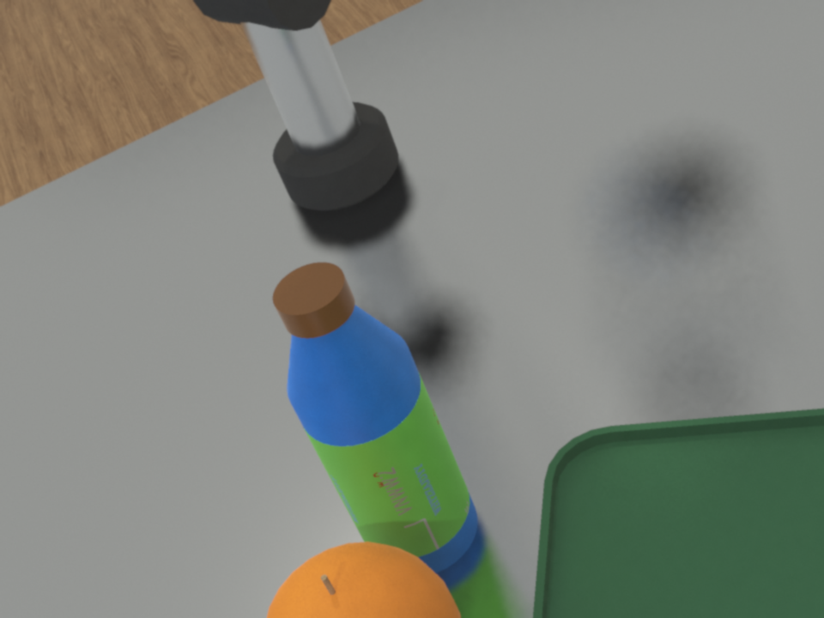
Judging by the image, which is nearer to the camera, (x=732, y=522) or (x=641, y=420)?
(x=732, y=522)

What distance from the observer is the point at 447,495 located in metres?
0.546

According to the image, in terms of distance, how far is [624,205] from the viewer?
0.715 metres

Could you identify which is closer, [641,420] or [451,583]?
[451,583]

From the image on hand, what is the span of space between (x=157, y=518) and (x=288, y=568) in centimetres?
9.0

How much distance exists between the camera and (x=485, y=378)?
64.6 centimetres

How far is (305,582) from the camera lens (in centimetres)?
48.8

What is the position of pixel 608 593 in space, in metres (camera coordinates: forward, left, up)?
(0.527, -0.084, -0.122)

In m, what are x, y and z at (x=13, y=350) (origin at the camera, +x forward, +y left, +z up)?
(0.788, 0.255, -0.027)

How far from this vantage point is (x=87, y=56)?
3.141 meters

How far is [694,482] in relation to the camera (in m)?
0.556

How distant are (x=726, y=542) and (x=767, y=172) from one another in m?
0.255

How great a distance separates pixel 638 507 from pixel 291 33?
35.1 centimetres

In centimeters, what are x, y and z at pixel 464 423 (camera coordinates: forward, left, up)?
(62.8, -2.7, -5.8)

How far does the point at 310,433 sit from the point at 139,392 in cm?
23.8

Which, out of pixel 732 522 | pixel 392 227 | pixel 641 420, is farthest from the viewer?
pixel 392 227

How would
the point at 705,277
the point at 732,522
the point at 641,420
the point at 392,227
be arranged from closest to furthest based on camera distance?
the point at 732,522
the point at 641,420
the point at 705,277
the point at 392,227

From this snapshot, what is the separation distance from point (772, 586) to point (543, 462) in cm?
12.8

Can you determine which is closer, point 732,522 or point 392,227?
point 732,522

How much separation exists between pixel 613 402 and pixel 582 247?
121 mm

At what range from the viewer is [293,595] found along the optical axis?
486 mm

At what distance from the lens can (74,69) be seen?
3106 mm

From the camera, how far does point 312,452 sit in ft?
2.114
